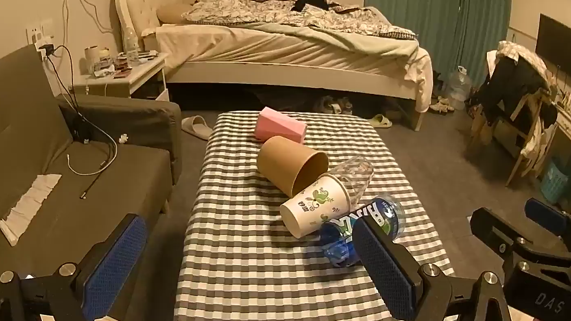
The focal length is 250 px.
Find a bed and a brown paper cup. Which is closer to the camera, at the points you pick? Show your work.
Bed: at (290, 42), depth ≈ 137.0 cm
Brown paper cup: at (290, 164), depth ≈ 36.0 cm
Comparison: 36.0 < 137.0
Closer to the camera: brown paper cup
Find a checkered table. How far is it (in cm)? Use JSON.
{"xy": [258, 306], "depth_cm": 24.7}
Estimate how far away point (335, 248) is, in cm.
27.4
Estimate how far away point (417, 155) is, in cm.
134.4
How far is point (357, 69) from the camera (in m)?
1.407
